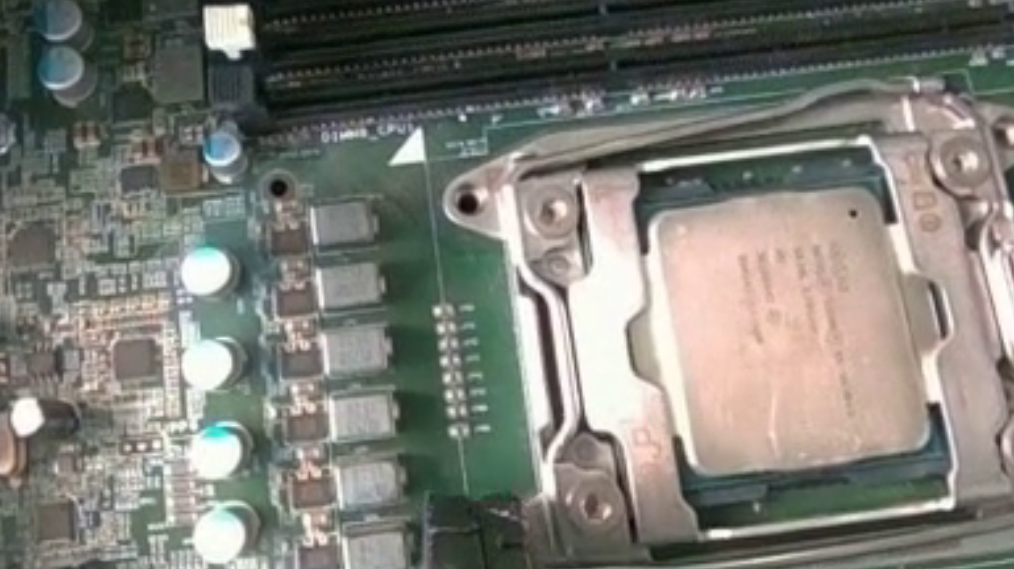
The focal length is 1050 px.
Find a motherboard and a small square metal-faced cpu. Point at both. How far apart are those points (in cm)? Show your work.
Motherboard: pixel (291, 214), depth ≈ 17.8 cm
Small square metal-faced cpu: pixel (775, 291), depth ≈ 16.5 cm
Gap in the image plane ≈ 7.9 cm
Depth gap = 17.8 - 16.5 = 1.3 cm
Total distance = sqrt(gap in the image plane^2 + depth gap^2) = sqrt(7.9^2 + 1.3^2) = 8.0 cm
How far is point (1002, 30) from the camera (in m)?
0.18
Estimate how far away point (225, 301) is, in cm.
17.5
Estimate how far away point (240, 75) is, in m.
0.17
